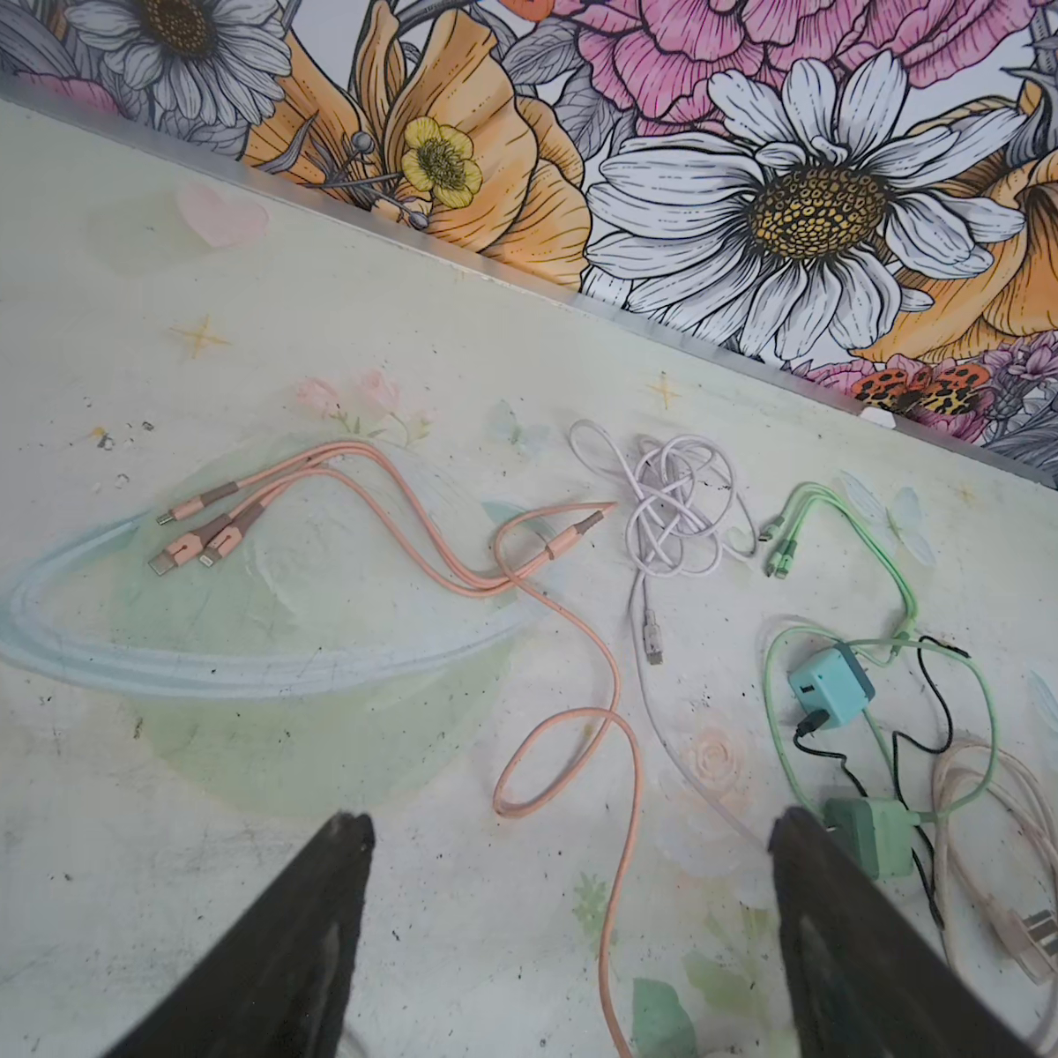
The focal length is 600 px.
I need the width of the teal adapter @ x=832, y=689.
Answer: 4.9cm.
